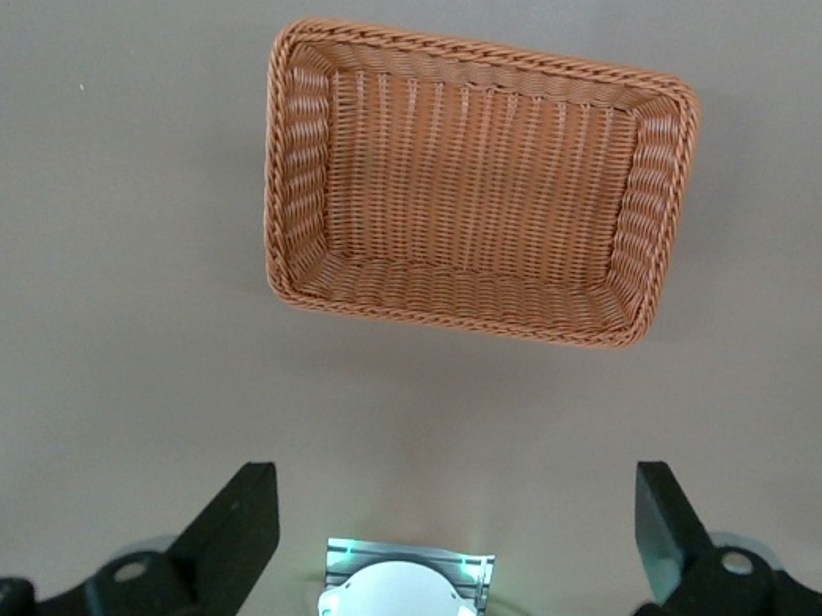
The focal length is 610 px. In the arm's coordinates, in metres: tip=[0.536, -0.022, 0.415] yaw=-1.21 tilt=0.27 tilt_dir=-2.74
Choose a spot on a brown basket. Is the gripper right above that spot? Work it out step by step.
Brown basket: at (469, 184)
Spot straight below the gripper: (478, 156)
Error right in the picture ≈ -0.009 m
Error up in the picture ≈ -0.027 m
Picture right, in the arm's axes = (cos(yaw), sin(yaw)) = (cos(-1.21), sin(-1.21)) = (0.353, -0.936)
Picture up, in the arm's axes = (-sin(yaw), cos(yaw)) = (0.936, 0.353)
Move = error right × picture right + error up × picture up = -0.009 × (0.353, -0.936) + (-0.027) × (0.936, 0.353) = (-0.028, -0.001) m
Goal = tip + move = (0.536, -0.022) + (-0.028, -0.001) = (0.508, -0.023) m
Distance to move = √((-0.028)² + (-0.001)²) = 0.028 m
Lined up (within 0.02 m)? 0.028 ≥ 0.02, so no
